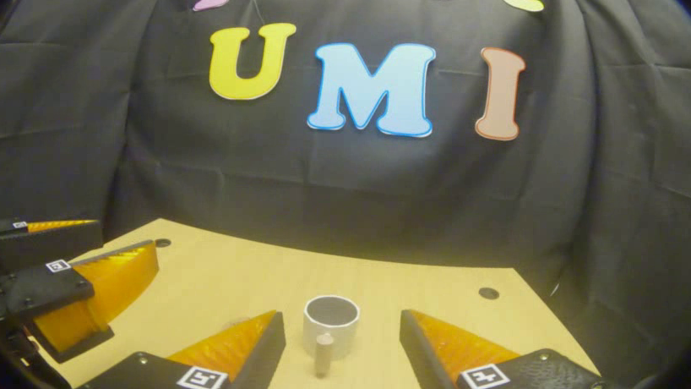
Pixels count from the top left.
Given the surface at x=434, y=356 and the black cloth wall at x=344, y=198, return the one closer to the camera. surface at x=434, y=356
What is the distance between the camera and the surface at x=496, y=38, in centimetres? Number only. 59.3
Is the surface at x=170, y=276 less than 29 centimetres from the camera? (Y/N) N
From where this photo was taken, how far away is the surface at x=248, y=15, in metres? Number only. 0.717
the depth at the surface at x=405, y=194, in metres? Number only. 0.711
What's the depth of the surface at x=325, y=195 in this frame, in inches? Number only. 29.7
